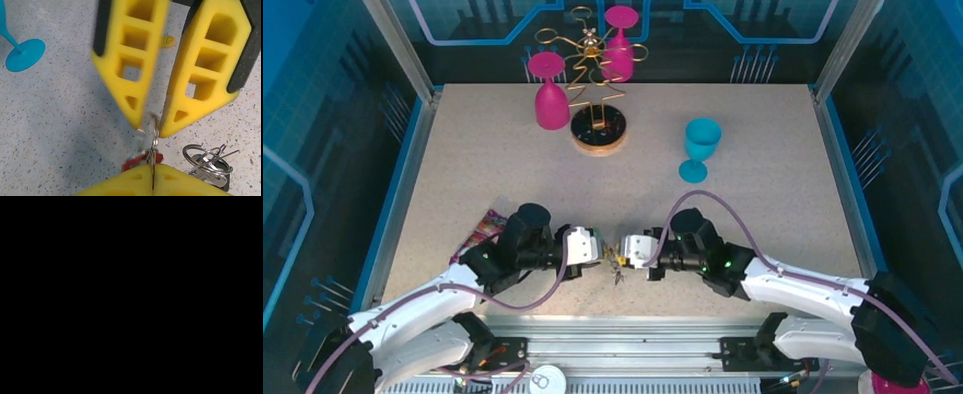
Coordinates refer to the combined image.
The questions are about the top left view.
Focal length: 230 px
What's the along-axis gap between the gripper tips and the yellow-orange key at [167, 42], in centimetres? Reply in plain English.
The approach-axis offset between the TCP and the yellow-orange key at [167, 42] is 25.8 cm.
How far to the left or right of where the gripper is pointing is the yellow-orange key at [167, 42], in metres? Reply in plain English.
The left-right offset of the yellow-orange key at [167, 42] with respect to the end effector is 0.018 m to the right.
